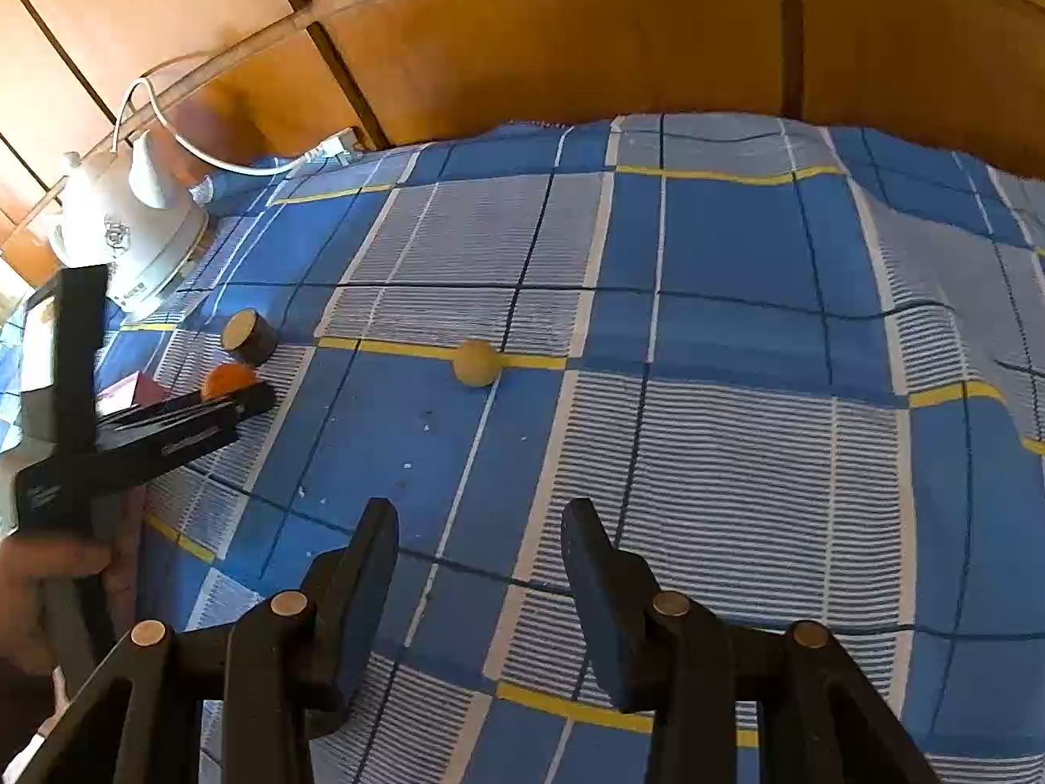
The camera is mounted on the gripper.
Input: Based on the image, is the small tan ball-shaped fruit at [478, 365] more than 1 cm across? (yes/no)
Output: yes
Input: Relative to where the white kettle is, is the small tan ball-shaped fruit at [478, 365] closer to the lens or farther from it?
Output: closer
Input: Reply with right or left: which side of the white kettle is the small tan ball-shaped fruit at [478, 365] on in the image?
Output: right
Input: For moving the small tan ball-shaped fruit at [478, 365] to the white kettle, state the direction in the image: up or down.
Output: up
